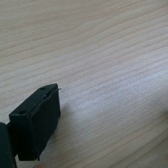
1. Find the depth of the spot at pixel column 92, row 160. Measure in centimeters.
Approximately 8.9 centimeters.
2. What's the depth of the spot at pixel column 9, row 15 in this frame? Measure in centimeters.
Maybe 16.1 centimeters.
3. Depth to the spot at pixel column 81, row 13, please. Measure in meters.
It's 0.153 meters away.
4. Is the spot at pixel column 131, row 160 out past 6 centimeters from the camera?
Yes.
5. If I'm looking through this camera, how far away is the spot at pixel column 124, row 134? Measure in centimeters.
Approximately 9.4 centimeters.
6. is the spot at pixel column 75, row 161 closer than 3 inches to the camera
No.
